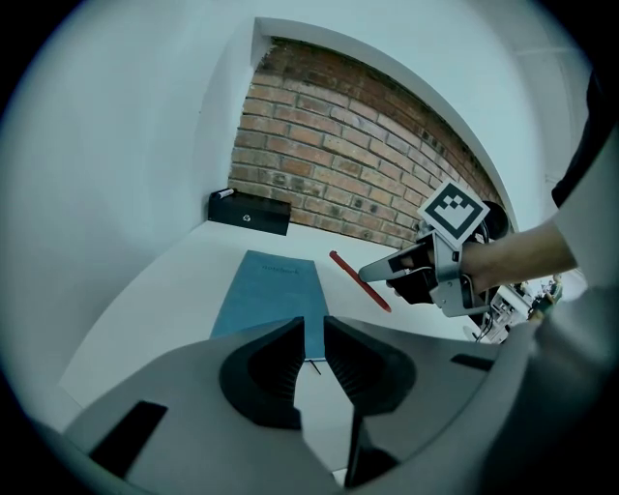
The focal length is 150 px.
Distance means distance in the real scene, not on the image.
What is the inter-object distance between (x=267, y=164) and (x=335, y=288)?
45.8 cm

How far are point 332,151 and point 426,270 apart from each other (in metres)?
0.493

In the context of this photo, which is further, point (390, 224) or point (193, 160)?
point (390, 224)

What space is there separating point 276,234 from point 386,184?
19.37 inches

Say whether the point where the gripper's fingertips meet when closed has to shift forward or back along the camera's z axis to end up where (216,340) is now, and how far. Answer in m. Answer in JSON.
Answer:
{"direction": "back", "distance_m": 0.052}

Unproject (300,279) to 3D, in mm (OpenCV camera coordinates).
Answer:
(-19, 63, 259)

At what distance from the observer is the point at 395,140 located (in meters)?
0.471

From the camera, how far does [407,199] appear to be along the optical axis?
59.0 centimetres

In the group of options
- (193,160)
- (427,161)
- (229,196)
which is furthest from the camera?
(427,161)

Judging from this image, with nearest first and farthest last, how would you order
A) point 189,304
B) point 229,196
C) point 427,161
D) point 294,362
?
point 294,362 < point 189,304 < point 229,196 < point 427,161

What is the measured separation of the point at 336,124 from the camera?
42.9cm

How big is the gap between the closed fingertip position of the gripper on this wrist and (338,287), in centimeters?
18.8

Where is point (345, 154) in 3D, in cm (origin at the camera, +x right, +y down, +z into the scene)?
(12.8, -33.6, 48.1)

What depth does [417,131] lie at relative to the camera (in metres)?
0.453

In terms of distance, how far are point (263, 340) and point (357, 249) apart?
492mm

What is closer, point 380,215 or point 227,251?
point 227,251

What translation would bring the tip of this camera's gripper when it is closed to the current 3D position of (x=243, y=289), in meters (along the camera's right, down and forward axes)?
(-0.109, 0.013, 0.091)

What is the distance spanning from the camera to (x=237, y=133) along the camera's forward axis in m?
0.400

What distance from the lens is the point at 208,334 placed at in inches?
5.31

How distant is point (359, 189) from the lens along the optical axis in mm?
548

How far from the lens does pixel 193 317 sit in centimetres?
14.3

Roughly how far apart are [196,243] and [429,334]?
20.68 inches

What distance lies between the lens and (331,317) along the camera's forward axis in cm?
10.1

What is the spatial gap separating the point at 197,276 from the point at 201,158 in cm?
30.7

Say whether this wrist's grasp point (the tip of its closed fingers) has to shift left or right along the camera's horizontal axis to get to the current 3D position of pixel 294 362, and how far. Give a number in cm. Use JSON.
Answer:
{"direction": "left", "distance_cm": 1.9}

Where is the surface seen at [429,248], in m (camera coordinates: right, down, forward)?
(0.144, 0.005, 0.148)

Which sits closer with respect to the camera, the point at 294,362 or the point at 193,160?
the point at 294,362
